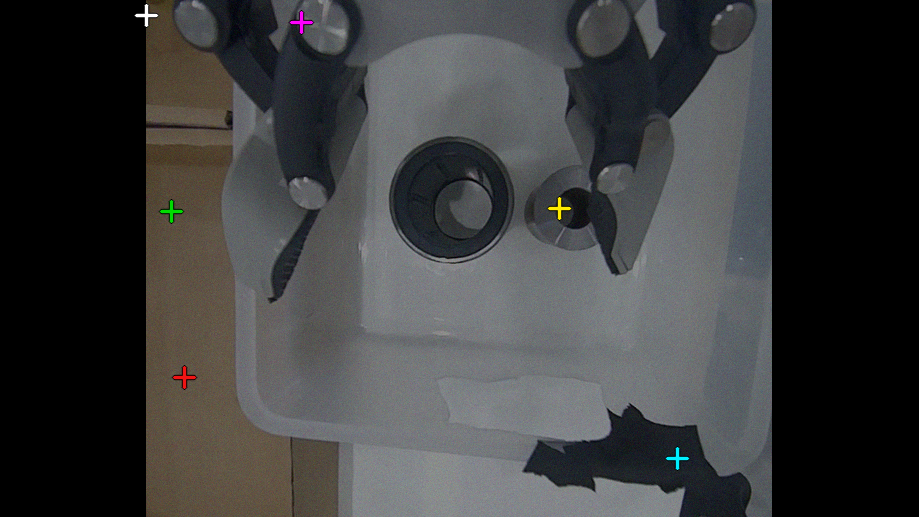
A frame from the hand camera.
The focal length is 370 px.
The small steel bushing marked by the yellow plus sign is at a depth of 17.5 cm.
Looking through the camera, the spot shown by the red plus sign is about 24.0 cm away.
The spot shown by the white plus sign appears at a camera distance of 22.2 cm.
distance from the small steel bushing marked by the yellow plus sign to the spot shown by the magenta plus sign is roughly 13.8 cm
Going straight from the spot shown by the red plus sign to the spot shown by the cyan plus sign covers 29.2 cm.
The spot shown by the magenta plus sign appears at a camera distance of 5.7 cm.
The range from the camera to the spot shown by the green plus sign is 23.2 cm.
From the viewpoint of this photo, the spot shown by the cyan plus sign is 12.8 cm away.
